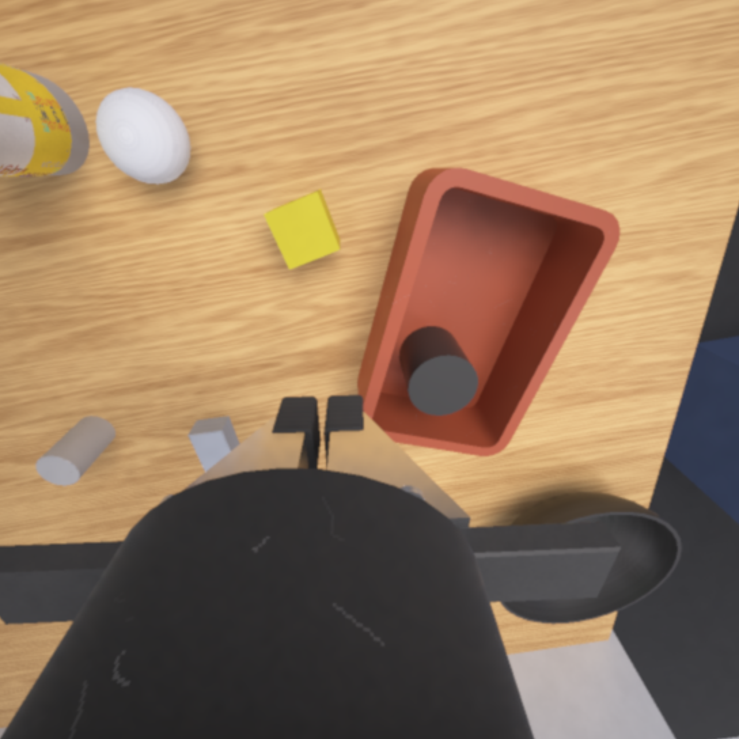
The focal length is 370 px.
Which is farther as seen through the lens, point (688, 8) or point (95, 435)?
point (95, 435)

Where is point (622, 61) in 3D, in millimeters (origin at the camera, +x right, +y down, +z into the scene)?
(133, -162, 196)

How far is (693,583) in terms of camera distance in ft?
6.154

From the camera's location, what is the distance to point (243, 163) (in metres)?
0.208

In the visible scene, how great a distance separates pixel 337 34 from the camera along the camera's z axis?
0.184 meters

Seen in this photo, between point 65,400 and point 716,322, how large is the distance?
1599 millimetres

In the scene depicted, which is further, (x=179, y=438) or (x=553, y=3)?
(x=179, y=438)

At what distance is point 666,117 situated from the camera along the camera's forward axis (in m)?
0.209

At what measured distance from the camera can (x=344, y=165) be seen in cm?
21.1

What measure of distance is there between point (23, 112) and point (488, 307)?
0.258m

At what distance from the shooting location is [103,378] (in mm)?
266

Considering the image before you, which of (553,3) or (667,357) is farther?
(667,357)

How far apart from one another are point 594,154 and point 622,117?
0.068 feet

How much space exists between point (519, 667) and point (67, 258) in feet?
2.158

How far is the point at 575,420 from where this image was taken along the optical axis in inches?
12.19

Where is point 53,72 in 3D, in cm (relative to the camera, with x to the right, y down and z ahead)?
(-15.8, -14.8, 18.4)

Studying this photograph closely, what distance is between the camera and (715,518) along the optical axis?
1.631 m
